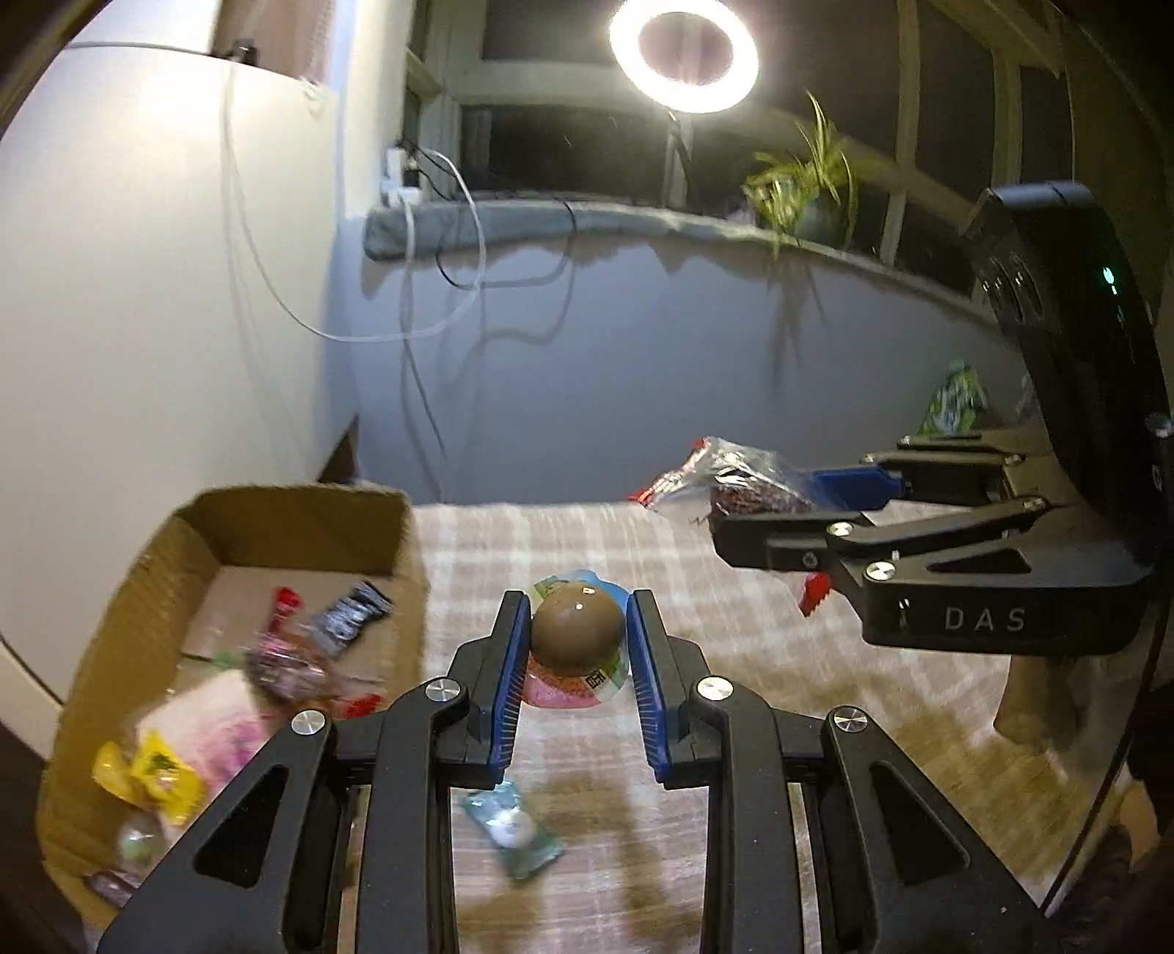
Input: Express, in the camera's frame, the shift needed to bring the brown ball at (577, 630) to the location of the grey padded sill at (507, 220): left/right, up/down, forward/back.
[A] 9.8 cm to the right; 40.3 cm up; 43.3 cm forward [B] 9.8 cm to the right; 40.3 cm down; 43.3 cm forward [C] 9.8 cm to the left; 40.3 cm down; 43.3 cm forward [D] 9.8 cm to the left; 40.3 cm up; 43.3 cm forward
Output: [D]
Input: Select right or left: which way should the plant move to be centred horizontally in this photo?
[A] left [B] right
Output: [A]
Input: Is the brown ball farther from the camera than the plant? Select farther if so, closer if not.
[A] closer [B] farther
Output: [A]
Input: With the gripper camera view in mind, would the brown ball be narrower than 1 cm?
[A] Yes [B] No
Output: [B]
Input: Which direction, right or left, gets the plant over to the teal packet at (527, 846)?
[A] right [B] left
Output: [B]
